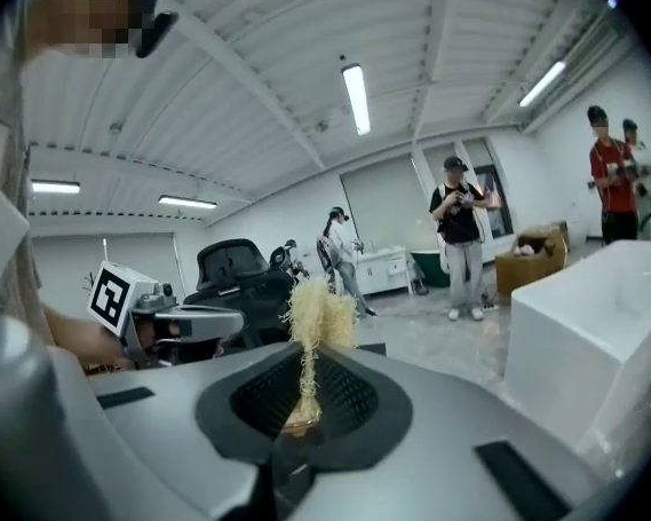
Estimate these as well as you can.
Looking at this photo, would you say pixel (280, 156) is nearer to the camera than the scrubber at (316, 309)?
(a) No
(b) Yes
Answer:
a
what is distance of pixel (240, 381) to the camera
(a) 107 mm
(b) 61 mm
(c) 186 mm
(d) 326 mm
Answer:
b
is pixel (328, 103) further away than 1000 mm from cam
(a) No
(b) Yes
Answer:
b
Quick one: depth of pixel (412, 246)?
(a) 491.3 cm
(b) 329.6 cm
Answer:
b
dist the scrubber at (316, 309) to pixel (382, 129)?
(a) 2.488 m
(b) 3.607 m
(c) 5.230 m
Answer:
b
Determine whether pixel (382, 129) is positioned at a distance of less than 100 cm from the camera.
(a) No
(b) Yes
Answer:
a
